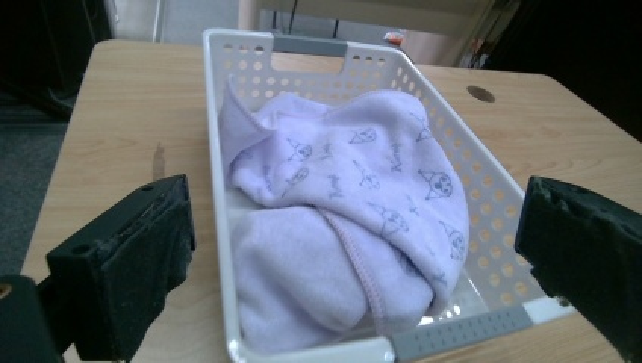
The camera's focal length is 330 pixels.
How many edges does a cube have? A cube has twelve edges.
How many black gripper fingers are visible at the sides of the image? Two gripper fingers.
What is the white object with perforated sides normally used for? It is normally used for storing, organising or carrying items.
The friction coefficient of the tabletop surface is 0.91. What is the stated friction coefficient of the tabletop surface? 0.91
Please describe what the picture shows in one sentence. A crumpled pale lavender cloth with a printed pattern lies in a white perforated plastic basket on a light wooden table, with black gripper fingers at the sides of the view.
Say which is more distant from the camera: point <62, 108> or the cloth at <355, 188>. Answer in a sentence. Of point <62, 108> and the cloth at <355, 188>, the one farther from the camera is point <62, 108>.
